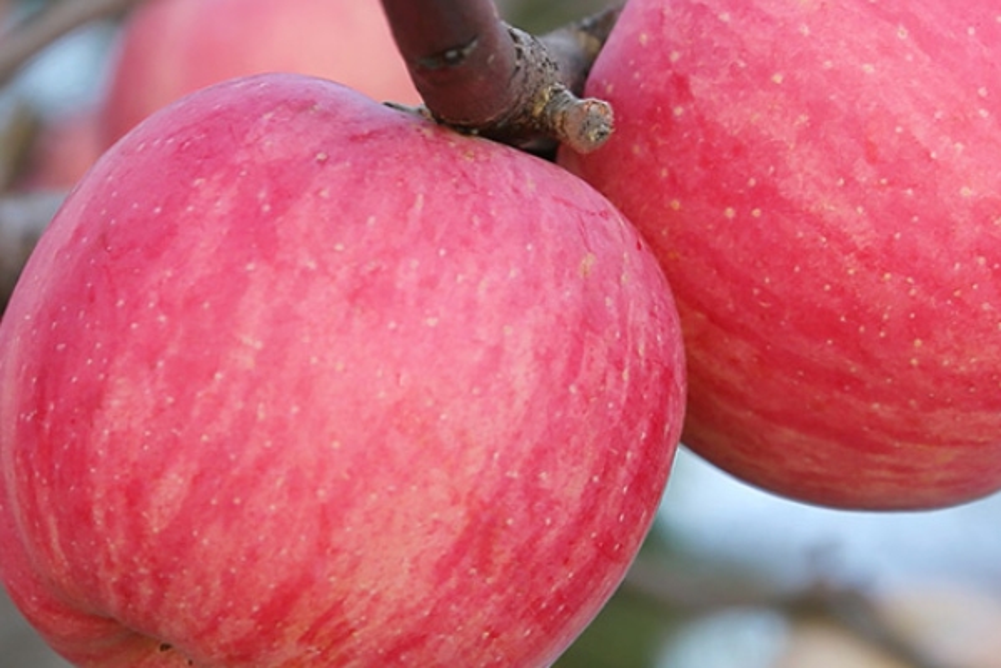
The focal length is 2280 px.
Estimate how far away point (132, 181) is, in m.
0.250
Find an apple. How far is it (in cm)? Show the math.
Location: (64, 151)
Opposite edges: (29, 189), (97, 114)
Span in the image = sqrt((97 - 29)^2 + (189 - 114)^2) = 101 px
Real span ≈ 1.9 cm
Depth = focal length * real span / span in the image = 2280 * 1.9 / 101 = 42.9 cm
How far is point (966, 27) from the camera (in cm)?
25.8
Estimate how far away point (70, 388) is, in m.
0.244
